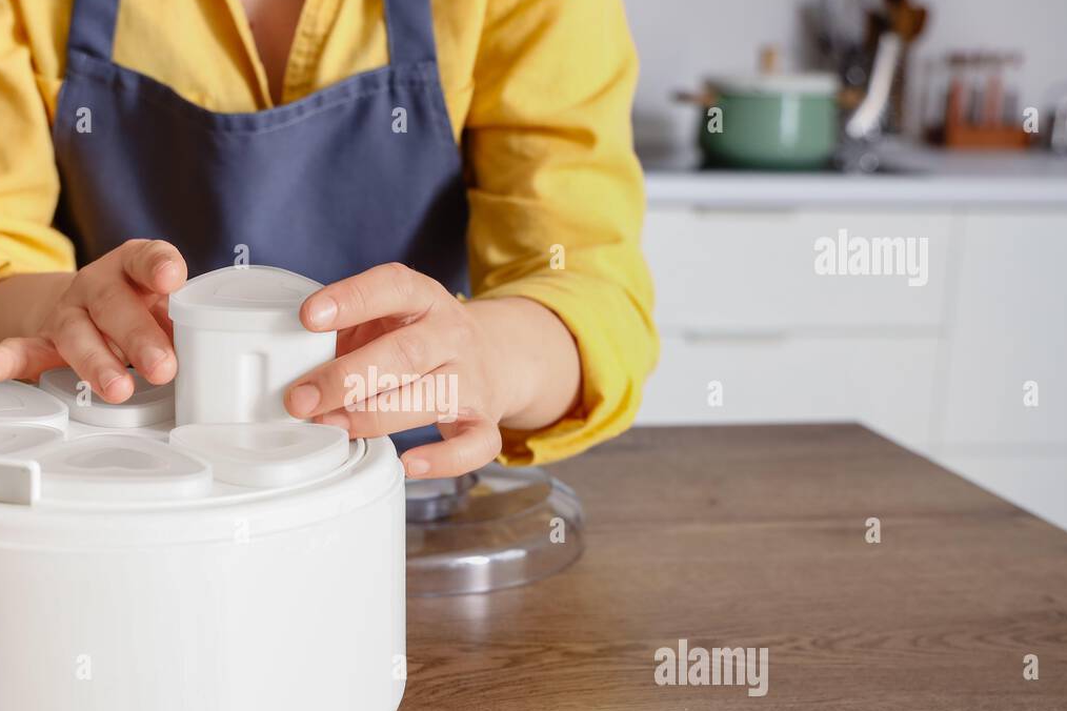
<question>How far apart, point to point, are the green pot at (770, 122) and the glass lid at (488, 531), in metres? Round it.</question>
<answer>I get 1.6 m.</answer>
<question>Checking: how far is the cabinet drawer at (788, 276) from my camera right now, in metres? Round it.</question>
<answer>Approximately 2.7 m.</answer>
<question>Based on this photo, what's the distance between the yogurt jar lid at (264, 450) and the white yogurt maker at (113, 587), in metres? Round it.</question>
<answer>0.1 m or so.</answer>
<question>How much farther away does the glass lid at (488, 531) sit than the white yogurt maker at (113, 587), in metres? Round it.</question>
<answer>0.4 m more distance.</answer>
<question>Hey, which is nearer the camera, the green pot or the yogurt jar lid at (264, 450)?</question>
<answer>Should be the yogurt jar lid.</answer>
<question>Does the point at (777, 630) or the point at (768, 282) sit farther from the camera?</question>
<answer>I think the point at (768, 282).</answer>
<question>how far is it the cabinet drawer at (788, 276) to the point at (722, 250)
Report lengths in metres. Round it.</question>
<answer>Around 0.1 m.</answer>
